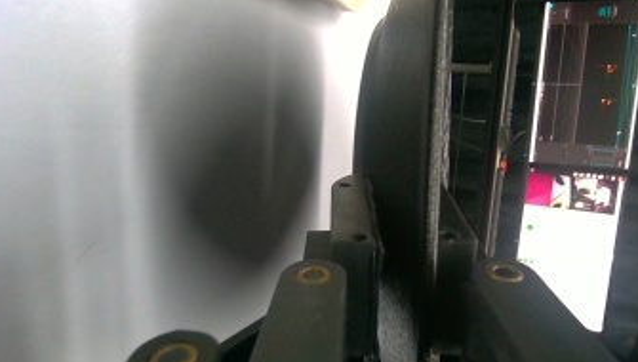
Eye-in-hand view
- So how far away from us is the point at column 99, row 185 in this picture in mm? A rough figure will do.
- 126 mm.
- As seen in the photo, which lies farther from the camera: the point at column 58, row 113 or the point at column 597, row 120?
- The point at column 597, row 120.
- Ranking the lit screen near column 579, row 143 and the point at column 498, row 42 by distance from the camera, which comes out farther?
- The lit screen near column 579, row 143.
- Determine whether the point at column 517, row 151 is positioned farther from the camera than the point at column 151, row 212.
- Yes.
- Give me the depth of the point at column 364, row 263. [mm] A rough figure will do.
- 82 mm.
